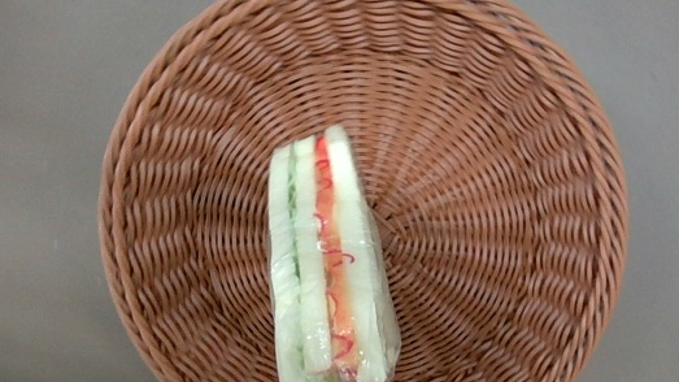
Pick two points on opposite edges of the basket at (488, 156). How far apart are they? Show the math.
Real size ≈ 28.7 cm
Edge pixels: (147, 361), (578, 74)
Apparent size = √((578 - 147)² + (361 - 74)²) = 518 px
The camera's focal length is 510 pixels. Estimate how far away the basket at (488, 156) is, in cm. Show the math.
Depth = focal length · real size / apparent size = 510 · 28.7 / 518 = 28.3 cm
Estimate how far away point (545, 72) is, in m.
0.250
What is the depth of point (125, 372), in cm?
35.5
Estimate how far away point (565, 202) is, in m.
0.290
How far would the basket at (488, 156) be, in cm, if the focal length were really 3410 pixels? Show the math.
Depth = focal length · real size / apparent size = 3410 · 28.7 / 518 = 188.9 cm
